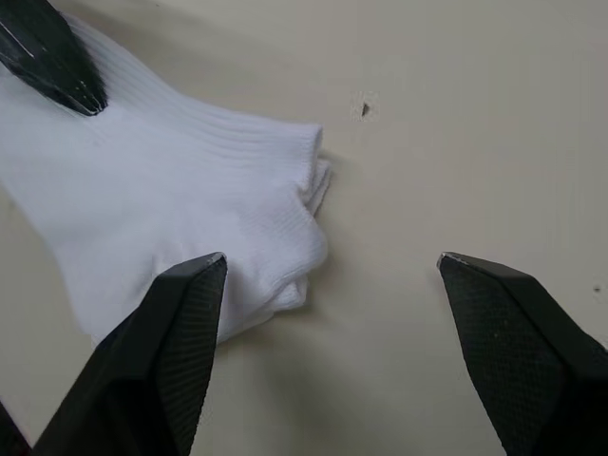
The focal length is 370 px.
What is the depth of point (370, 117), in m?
0.152
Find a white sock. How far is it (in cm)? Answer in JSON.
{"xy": [157, 182], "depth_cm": 13.6}
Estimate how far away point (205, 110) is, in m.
0.142
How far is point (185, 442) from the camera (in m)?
0.068
